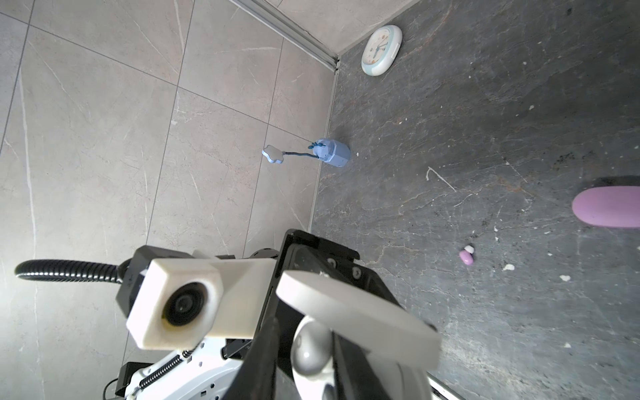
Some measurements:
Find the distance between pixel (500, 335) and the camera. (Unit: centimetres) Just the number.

30.9

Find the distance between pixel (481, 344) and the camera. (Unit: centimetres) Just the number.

32.4

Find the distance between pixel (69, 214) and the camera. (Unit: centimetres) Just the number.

47.4

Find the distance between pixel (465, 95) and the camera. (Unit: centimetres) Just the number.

39.8

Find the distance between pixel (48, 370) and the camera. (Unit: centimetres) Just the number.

46.9

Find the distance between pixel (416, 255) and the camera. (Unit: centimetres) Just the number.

42.3

